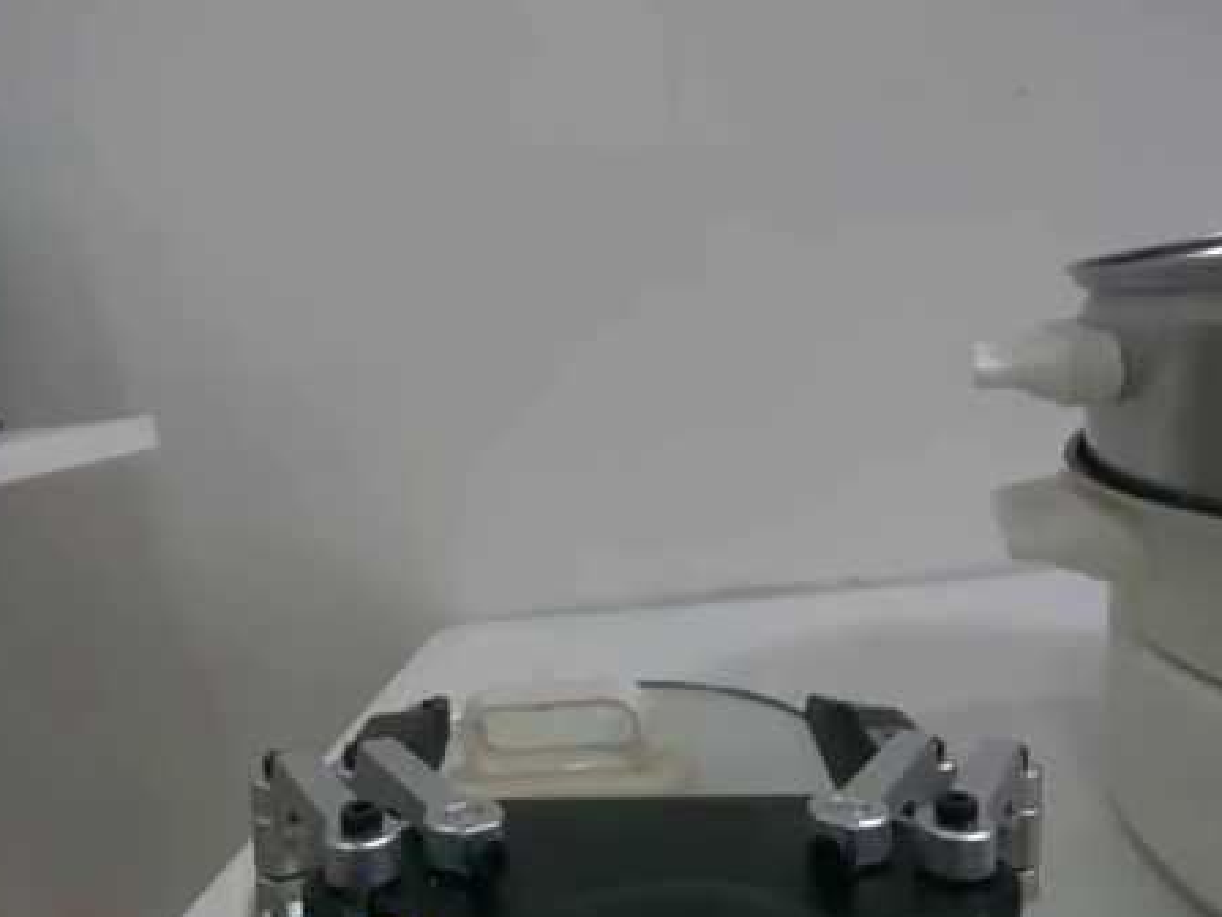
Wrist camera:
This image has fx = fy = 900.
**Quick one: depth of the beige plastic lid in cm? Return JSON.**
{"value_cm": 39.7}

